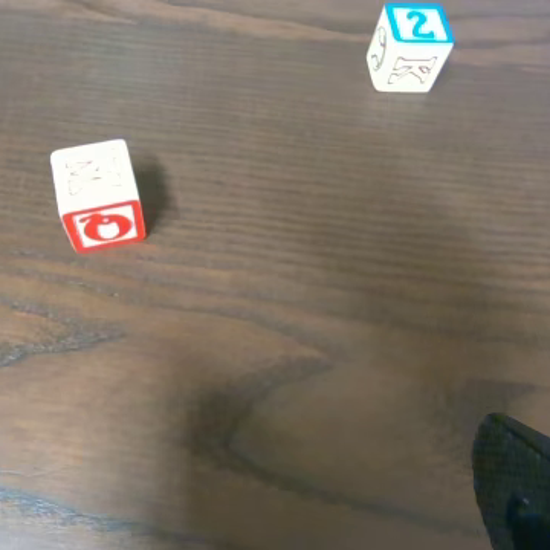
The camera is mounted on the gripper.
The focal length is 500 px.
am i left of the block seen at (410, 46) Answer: Yes.
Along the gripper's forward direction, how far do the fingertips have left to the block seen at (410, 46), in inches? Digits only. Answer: 7.3
